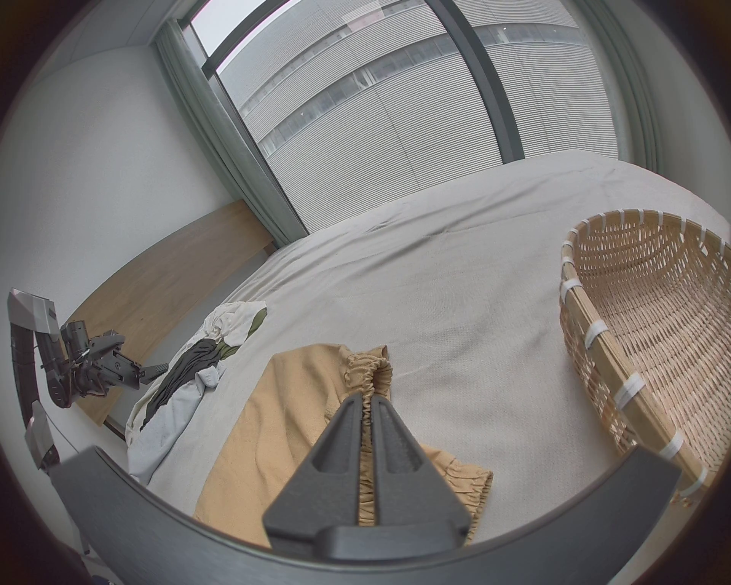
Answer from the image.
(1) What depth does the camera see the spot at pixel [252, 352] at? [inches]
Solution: 15.0 inches
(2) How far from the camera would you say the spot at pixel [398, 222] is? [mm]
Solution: 579 millimeters
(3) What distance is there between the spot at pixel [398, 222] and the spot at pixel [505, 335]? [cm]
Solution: 48.9 centimeters
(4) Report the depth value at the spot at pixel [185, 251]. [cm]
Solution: 81.7 centimeters
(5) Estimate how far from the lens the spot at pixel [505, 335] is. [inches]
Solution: 6.4 inches
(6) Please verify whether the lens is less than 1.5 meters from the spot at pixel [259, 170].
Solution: Yes
